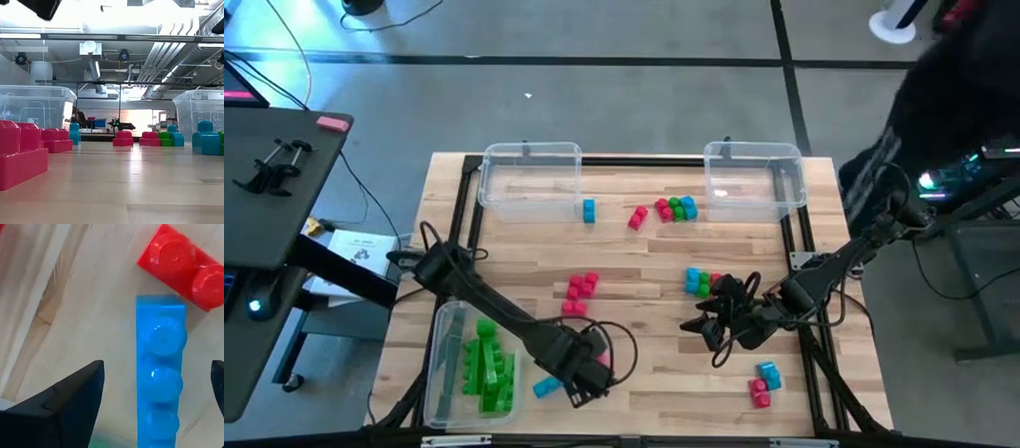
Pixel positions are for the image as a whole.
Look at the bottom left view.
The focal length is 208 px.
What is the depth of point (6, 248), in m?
0.148
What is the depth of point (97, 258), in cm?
15.3
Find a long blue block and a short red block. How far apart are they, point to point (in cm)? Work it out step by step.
Long blue block: pixel (160, 368), depth ≈ 12.6 cm
Short red block: pixel (189, 266), depth ≈ 12.2 cm
Offset across the image ≈ 6.3 cm
Depth offset = 12.6 - 12.2 = 0.4 cm
Straight-line distance = √(offset across the image² + depth offset²) = √(6.3² + 0.4²) = 6.3 cm
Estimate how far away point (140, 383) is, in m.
0.134
